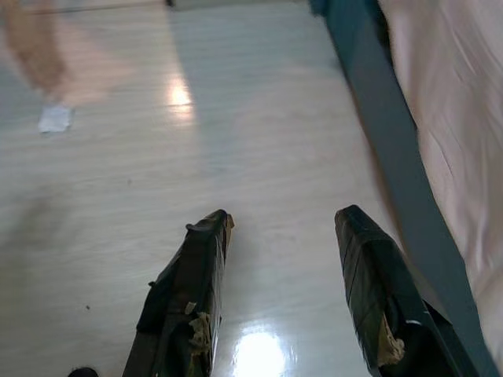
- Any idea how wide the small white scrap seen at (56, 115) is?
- 8.1 centimeters.
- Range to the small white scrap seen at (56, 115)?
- 83.6 centimeters.
